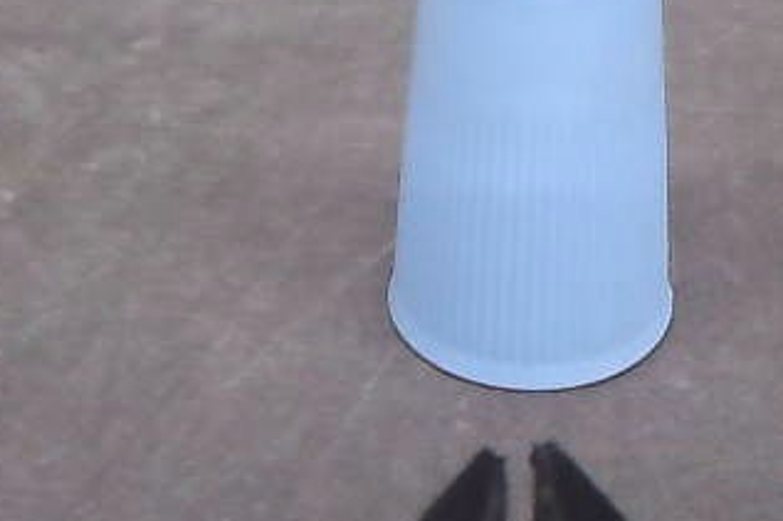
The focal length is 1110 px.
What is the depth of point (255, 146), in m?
0.40
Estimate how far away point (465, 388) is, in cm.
29.7
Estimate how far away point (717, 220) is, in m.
0.36
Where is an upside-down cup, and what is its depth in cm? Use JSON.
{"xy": [534, 146], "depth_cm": 26.3}
